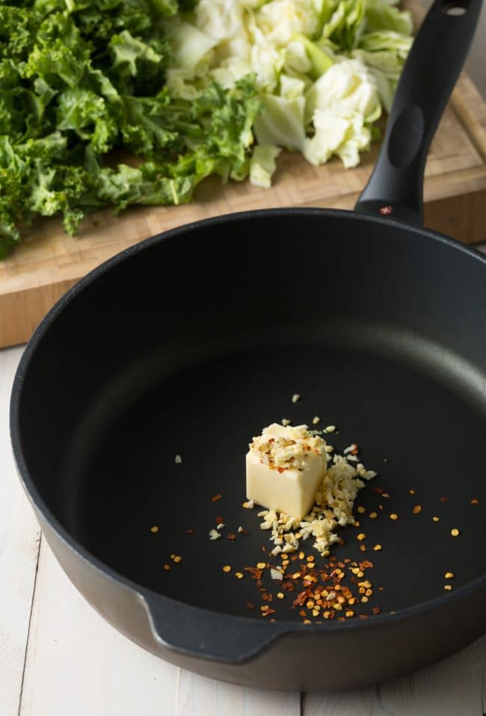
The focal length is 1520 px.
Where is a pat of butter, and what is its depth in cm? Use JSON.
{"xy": [285, 468], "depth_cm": 73.5}
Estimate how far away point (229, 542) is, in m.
0.744
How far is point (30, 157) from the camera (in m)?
0.901
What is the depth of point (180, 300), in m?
0.845
